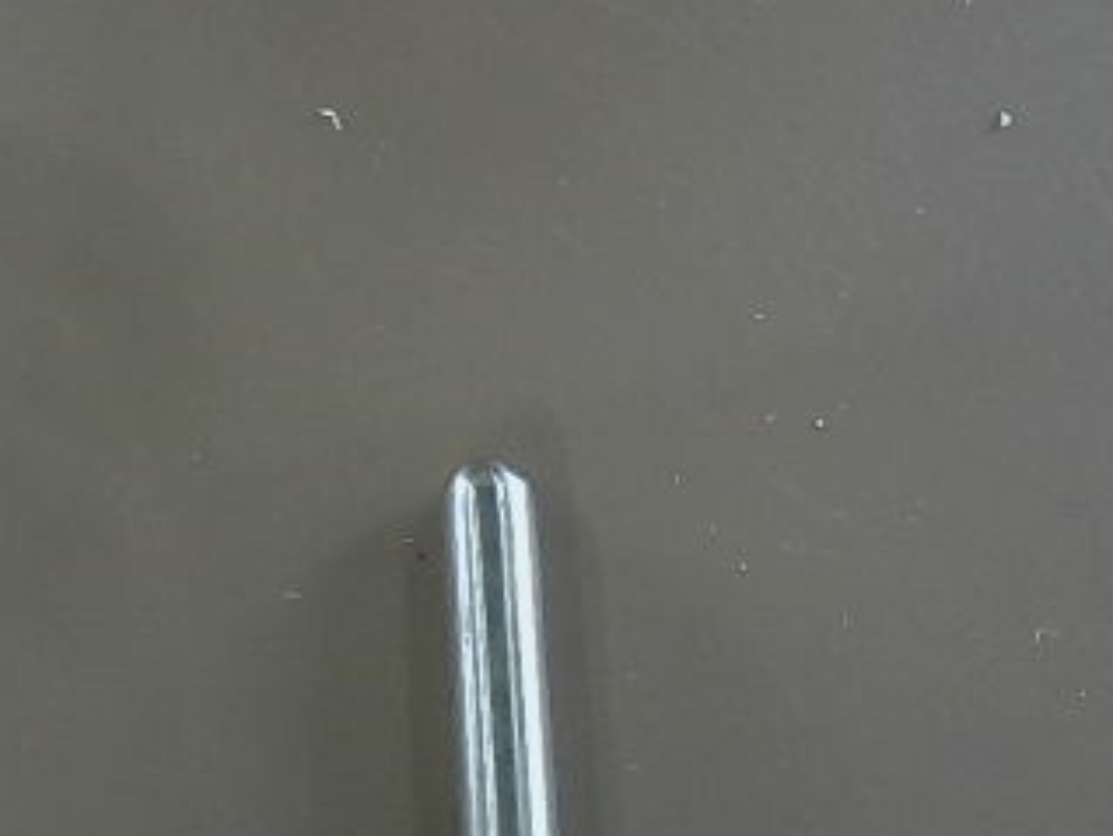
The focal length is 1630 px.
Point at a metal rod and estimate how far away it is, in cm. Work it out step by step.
Position in the image: (509, 820)
Opposite edges: (462, 804), (553, 799)
Apparent span = √((553 - 462)² + (804 - 799)²) = 91 px
Real span ≈ 2.2 cm
Distance = focal length · real span / apparent span = 1630 · 2.2 / 91 = 39.4 cm
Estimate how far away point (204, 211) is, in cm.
42.0
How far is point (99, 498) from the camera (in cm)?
40.3
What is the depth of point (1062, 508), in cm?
40.9
